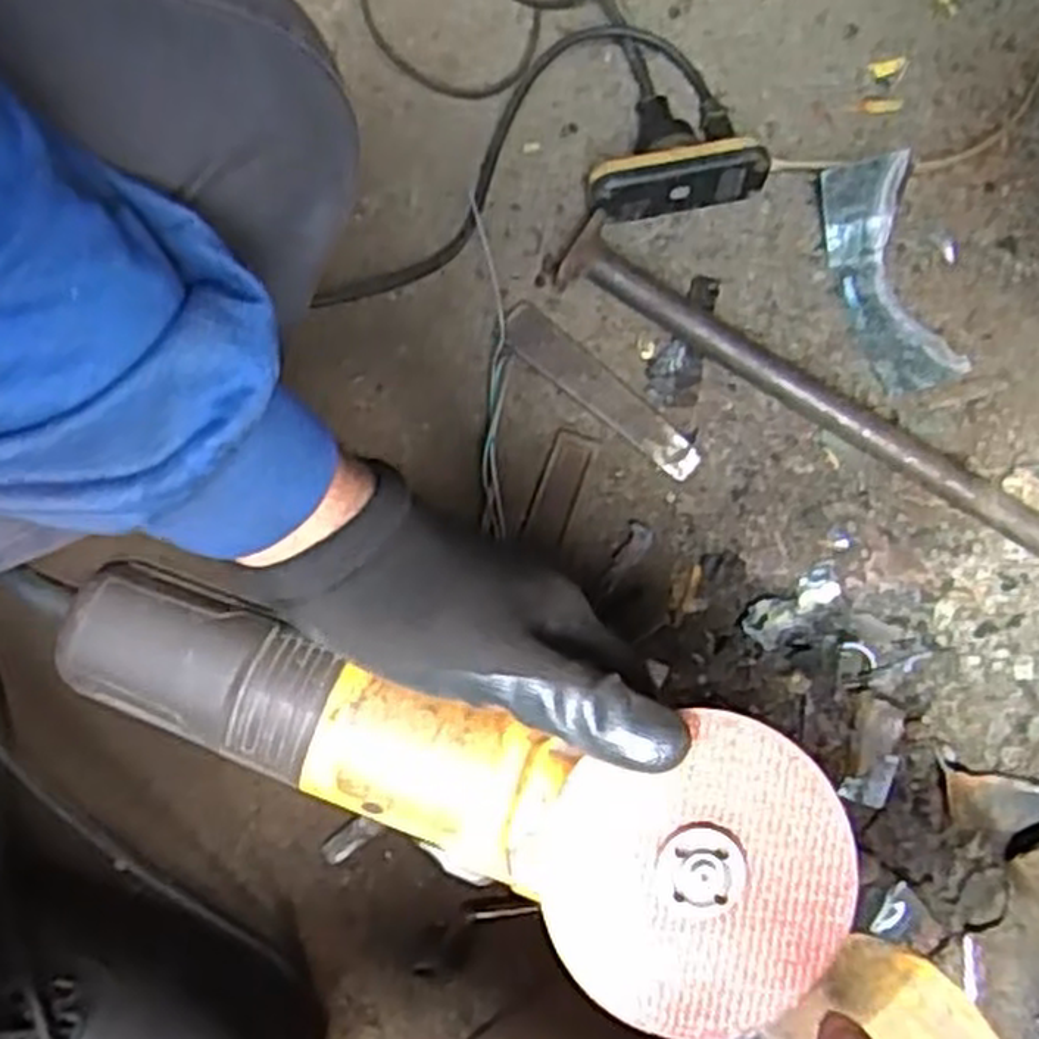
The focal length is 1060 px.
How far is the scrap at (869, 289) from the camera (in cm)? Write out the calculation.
Endpoints: (855, 161), (920, 391)
Real size ≈ 14.6 cm
Size in the image = sqrt((920 - 855)^2 + (391 - 161)^2) = 239 px
Distance = focal length * real size / size in the image = 1060 * 14.6 / 239 = 64.8 cm
